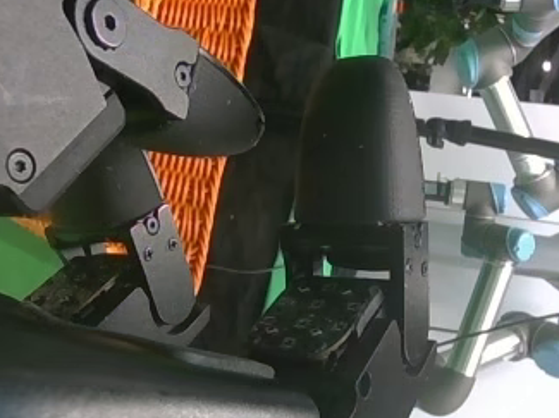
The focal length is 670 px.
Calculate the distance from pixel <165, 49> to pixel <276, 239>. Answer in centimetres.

Close to 78.0 centimetres.

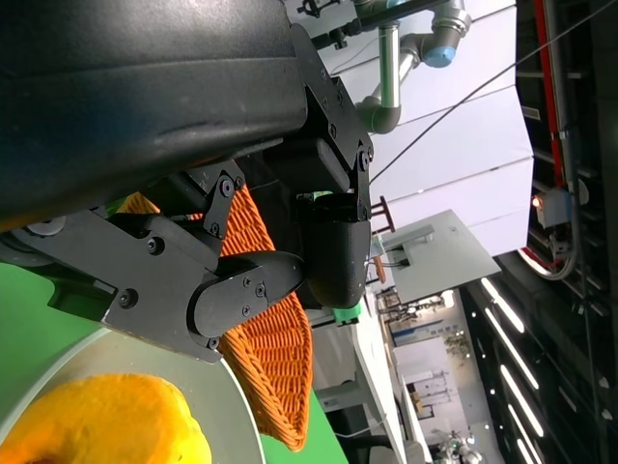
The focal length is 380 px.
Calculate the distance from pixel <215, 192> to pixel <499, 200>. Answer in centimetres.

Close to 227.9 centimetres.

